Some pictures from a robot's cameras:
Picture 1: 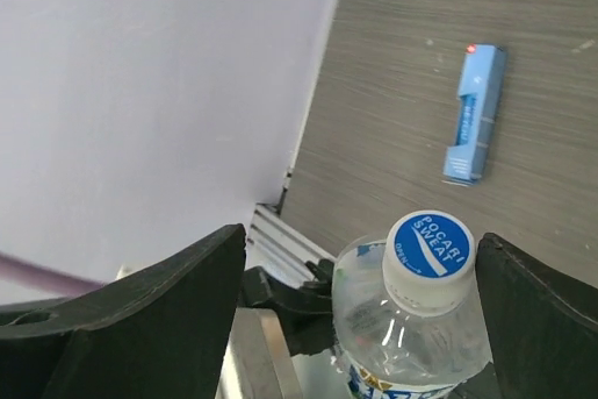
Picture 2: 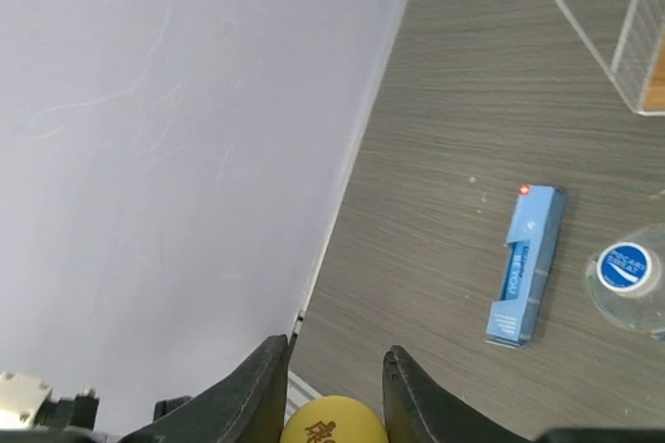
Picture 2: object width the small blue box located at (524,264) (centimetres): 4
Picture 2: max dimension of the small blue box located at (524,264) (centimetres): 16
